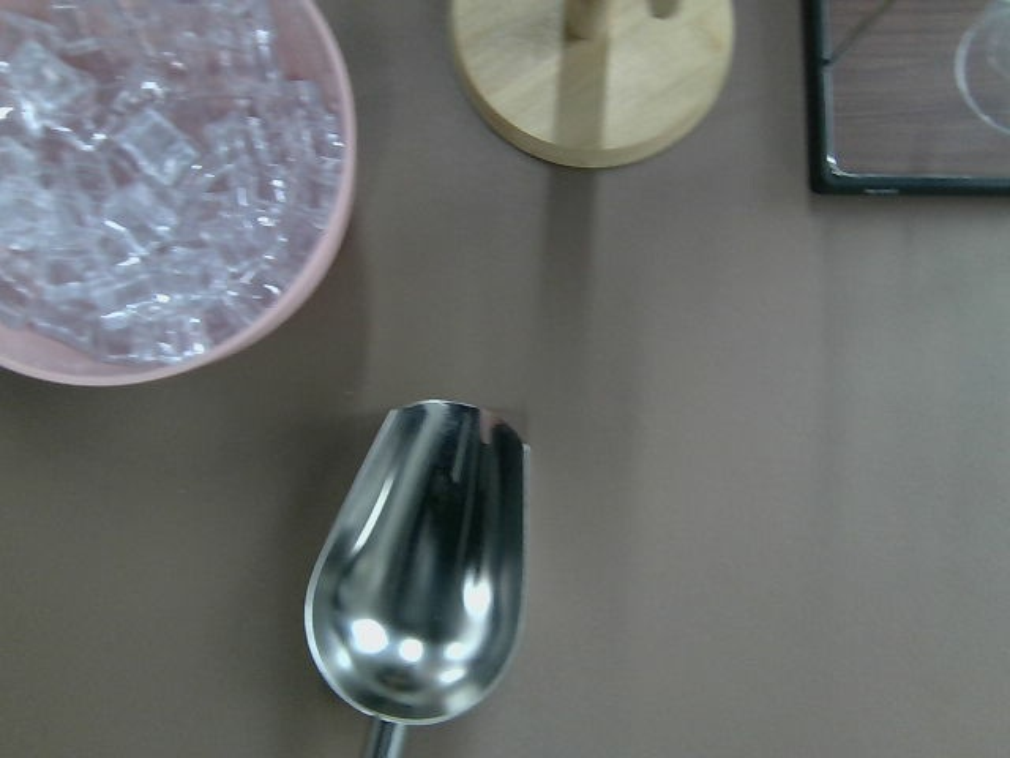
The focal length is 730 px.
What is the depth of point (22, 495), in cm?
39.5
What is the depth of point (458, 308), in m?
0.389
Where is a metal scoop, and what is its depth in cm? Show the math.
Location: (415, 585)
Edges: (409, 723), (421, 403)
Apparent size = sqrt((421 - 409)^2 + (723 - 403)^2) = 320 px
True size ≈ 14.6 cm
Depth = focal length * true size / apparent size = 730 * 14.6 / 320 = 33.3 cm
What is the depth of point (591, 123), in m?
0.382
